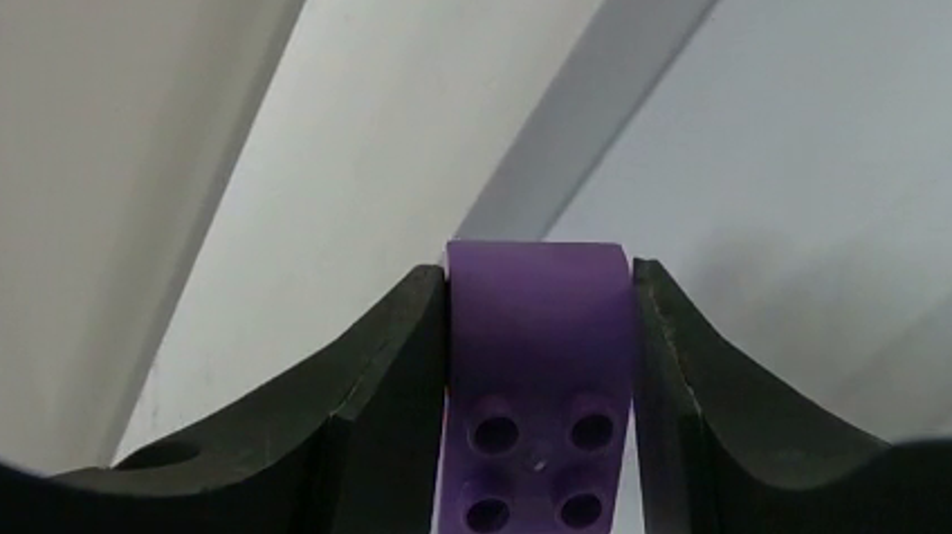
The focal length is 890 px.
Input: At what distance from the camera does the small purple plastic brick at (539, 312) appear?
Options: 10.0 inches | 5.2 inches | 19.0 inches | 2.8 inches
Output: 5.2 inches
